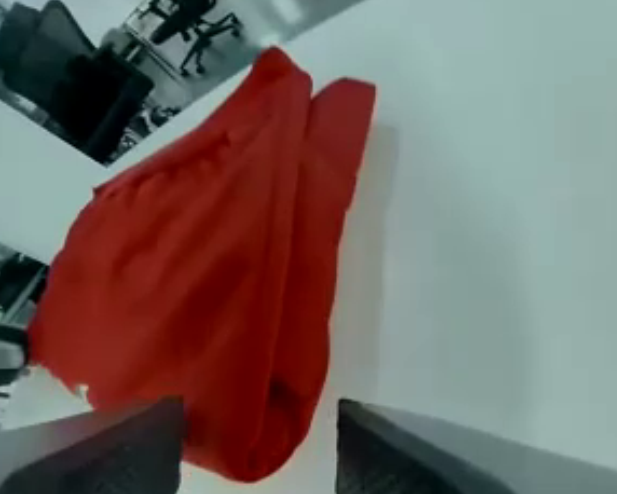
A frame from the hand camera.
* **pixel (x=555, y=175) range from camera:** 11.6 centimeters
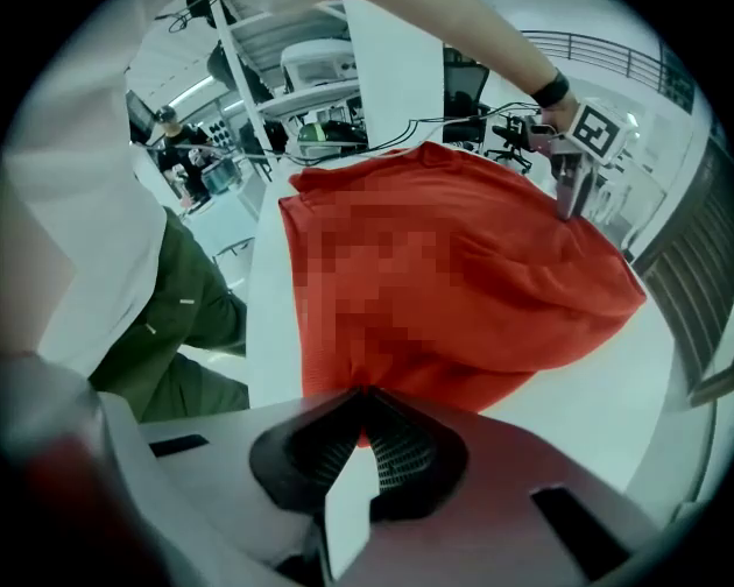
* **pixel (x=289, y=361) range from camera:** 13.0 centimeters
